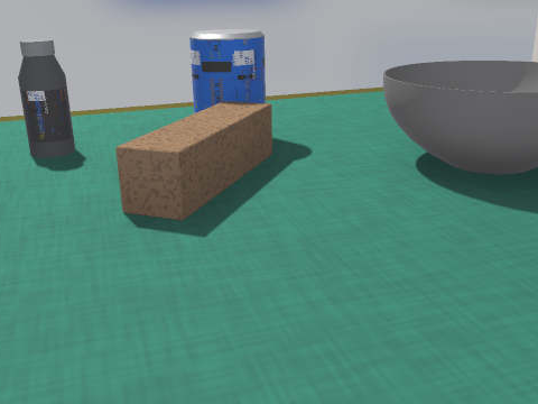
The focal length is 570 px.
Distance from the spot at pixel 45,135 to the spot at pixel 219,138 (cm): 21
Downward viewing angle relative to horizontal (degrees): 20
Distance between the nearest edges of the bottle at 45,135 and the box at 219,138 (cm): 14
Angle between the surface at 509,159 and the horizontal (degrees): 40
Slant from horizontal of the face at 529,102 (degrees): 87
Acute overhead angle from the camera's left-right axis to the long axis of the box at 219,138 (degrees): 69
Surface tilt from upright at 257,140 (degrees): 0
